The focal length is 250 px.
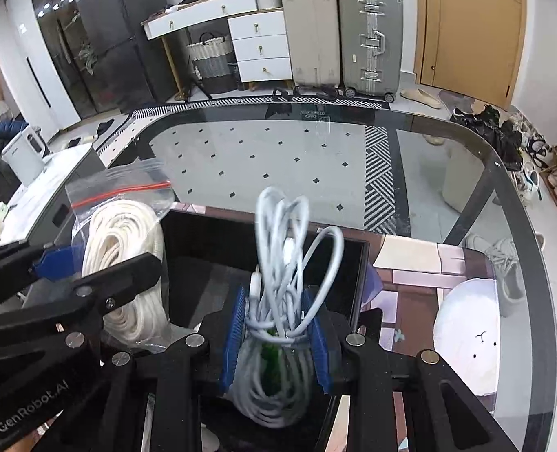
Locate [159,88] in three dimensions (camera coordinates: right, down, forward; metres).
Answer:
(-0.926, -1.090, 1.591)

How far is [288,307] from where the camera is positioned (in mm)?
101

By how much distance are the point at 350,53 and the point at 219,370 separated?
4.952ft

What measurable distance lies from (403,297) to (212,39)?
5.705 feet

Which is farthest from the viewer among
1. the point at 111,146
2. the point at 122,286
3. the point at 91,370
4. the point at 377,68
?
the point at 111,146

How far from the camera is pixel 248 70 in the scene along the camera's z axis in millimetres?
1374

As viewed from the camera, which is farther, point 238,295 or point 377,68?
point 377,68

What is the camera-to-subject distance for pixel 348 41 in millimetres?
1056

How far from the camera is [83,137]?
1724 millimetres

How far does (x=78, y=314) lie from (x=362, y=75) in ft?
5.033

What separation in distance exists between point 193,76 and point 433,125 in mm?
1950

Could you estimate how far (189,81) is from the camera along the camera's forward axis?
173.8 centimetres

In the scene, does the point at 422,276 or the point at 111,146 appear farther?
the point at 111,146

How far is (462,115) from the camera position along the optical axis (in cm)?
99.7

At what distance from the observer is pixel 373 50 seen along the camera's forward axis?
1035 mm

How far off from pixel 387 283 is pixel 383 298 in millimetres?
15

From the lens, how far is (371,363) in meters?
0.064

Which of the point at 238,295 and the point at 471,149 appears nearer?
the point at 238,295

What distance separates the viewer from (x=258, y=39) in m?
1.183

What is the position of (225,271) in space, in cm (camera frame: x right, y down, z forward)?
(-4.6, 3.9, 21.2)

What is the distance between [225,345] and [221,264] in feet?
0.456

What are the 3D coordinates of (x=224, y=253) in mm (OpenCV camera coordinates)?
(-42, 22, 193)

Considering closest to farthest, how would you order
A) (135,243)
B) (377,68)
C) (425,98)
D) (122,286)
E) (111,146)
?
(122,286), (135,243), (377,68), (425,98), (111,146)
